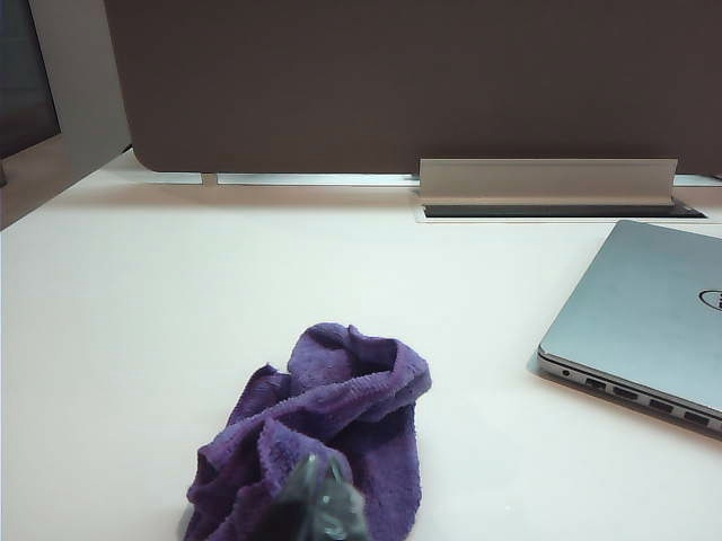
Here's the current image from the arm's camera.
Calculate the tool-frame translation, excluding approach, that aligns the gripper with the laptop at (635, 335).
To line the gripper up with the laptop at (635, 335) in its own frame, it should move 8.4in right and 6.2in down.
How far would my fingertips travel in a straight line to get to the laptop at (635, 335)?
Measured from the fingertips, the laptop at (635, 335) is 14.8in away.
